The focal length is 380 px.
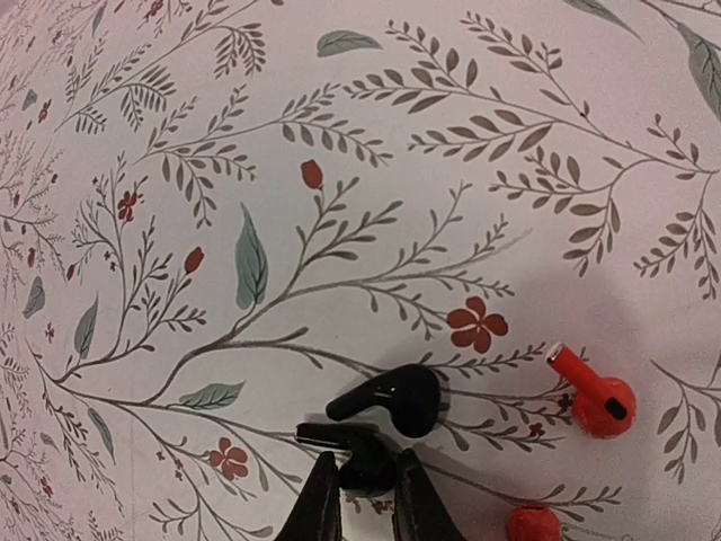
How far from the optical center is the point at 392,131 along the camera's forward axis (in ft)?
0.347

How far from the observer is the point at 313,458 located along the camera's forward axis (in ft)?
0.340

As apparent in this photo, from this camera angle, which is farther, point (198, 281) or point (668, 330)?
point (198, 281)

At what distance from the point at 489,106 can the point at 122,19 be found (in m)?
0.211

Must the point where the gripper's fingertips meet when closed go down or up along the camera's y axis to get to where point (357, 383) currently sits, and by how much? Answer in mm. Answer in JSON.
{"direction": "up", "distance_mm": 21}

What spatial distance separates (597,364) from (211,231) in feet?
0.401

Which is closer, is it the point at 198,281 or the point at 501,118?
the point at 501,118

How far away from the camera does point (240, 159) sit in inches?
4.74

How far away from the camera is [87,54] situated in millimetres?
168

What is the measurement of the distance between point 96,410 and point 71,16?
0.924 feet

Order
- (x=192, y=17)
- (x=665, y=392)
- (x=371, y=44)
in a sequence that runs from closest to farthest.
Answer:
(x=665, y=392) → (x=371, y=44) → (x=192, y=17)

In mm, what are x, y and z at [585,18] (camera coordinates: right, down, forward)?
(71, -80, 91)

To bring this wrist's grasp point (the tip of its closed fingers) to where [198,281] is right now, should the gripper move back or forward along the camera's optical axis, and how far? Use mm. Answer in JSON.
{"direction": "forward", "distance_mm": 27}

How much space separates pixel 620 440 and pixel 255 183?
0.132 metres

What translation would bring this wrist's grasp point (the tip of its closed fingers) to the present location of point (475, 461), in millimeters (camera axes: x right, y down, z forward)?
(29, -1, -3)

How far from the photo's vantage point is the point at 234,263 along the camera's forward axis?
117 millimetres

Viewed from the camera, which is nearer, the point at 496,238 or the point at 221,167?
the point at 496,238

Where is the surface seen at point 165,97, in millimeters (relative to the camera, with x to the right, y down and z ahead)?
(-83, -72, 137)

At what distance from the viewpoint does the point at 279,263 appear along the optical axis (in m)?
0.112

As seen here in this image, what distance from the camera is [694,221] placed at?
0.078 m

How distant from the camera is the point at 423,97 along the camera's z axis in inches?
4.09

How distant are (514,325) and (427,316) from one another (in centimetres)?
2.3

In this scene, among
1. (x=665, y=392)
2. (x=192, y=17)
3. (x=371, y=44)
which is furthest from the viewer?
(x=192, y=17)

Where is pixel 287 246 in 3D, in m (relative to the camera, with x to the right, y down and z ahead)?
(-0.022, -0.006, 0.112)

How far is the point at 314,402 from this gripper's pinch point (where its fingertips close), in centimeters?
2.3

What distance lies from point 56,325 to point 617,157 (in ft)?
0.778

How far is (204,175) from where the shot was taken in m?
0.125
